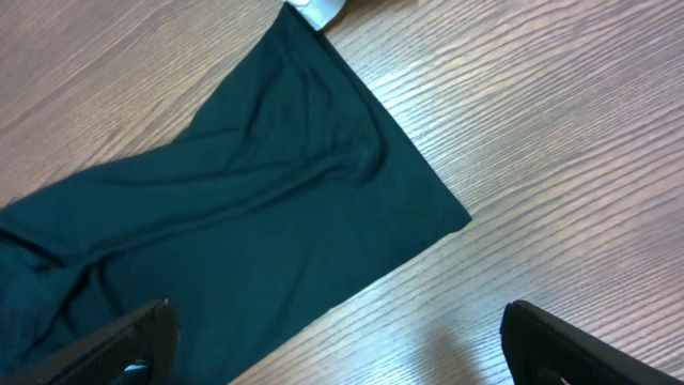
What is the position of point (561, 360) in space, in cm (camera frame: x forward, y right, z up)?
(7.1, 4.6, -3.5)

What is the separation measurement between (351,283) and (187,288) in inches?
7.91

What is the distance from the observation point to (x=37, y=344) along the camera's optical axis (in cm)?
45.7

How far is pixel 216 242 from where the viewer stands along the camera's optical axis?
410 millimetres

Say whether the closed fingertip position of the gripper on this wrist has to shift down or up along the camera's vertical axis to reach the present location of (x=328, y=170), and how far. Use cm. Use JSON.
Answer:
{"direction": "up", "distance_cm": 5.7}

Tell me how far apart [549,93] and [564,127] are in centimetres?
3.7

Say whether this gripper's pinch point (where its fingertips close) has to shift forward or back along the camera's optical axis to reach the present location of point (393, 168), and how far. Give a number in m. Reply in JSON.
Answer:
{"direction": "forward", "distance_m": 0.277}

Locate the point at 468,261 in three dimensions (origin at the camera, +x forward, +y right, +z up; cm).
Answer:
(35.9, 13.5, -7.3)

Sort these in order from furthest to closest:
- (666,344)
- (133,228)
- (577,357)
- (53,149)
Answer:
(53,149), (133,228), (666,344), (577,357)

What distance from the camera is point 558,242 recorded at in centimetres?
34.2

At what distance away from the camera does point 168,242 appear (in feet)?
1.384

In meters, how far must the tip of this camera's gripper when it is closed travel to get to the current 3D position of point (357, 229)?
0.285

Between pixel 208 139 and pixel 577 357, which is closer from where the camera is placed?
pixel 577 357

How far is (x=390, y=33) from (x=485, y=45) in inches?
3.90

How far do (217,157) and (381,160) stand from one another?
0.625 feet

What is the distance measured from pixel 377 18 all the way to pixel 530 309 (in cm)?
36.3

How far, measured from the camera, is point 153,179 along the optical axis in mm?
421

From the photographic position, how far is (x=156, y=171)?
1.379ft

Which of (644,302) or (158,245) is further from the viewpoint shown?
(158,245)

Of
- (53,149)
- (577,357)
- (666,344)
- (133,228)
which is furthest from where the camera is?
(53,149)

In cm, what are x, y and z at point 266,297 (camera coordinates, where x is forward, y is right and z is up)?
(39.9, -8.3, -12.3)

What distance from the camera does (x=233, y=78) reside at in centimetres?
40.5

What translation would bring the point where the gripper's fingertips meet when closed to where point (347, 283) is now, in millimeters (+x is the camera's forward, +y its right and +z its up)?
(287, 10, -67)

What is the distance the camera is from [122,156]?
438 mm

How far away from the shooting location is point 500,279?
353 millimetres

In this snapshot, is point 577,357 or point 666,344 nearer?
point 577,357

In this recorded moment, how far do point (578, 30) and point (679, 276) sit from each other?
253mm
